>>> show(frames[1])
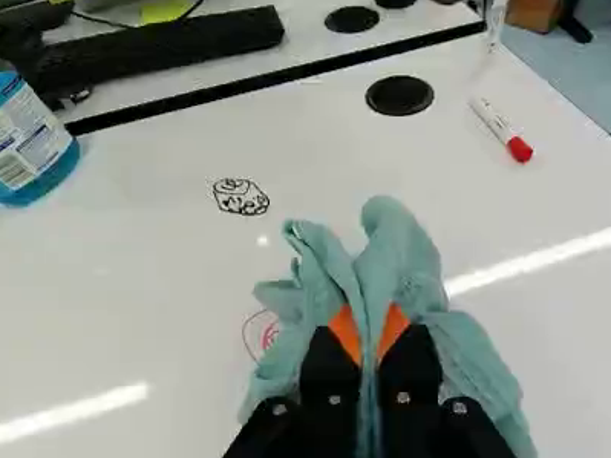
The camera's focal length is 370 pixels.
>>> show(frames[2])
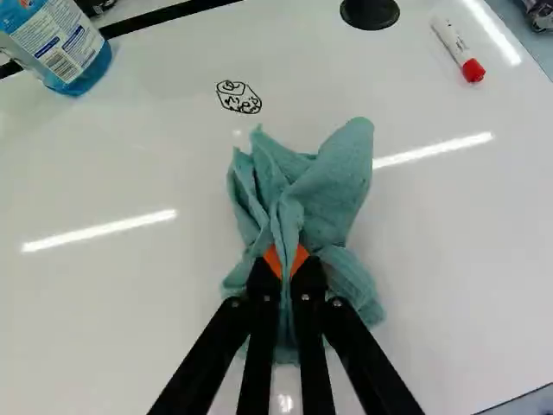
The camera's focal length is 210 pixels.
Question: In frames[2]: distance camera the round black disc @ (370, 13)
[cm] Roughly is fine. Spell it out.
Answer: thirty centimetres

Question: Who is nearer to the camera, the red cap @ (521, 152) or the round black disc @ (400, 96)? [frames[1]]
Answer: the red cap

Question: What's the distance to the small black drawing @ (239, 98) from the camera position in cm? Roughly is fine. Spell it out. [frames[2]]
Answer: twenty-eight centimetres

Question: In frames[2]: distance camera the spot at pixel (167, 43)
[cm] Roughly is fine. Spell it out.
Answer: thirty-two centimetres

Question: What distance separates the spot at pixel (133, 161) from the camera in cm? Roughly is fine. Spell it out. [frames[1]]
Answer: forty-nine centimetres

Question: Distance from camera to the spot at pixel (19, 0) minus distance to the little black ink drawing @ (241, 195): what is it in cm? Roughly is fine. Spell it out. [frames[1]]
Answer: forty-one centimetres

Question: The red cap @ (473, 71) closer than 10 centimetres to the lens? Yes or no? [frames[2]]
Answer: no

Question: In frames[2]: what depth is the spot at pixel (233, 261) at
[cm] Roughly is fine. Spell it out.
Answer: twenty-two centimetres

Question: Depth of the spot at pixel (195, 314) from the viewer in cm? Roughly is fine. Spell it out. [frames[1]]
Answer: thirty-four centimetres

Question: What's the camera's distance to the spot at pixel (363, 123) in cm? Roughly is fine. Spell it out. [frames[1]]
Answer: forty-six centimetres

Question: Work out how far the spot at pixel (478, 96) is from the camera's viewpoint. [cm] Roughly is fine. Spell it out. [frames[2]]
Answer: twenty-six centimetres

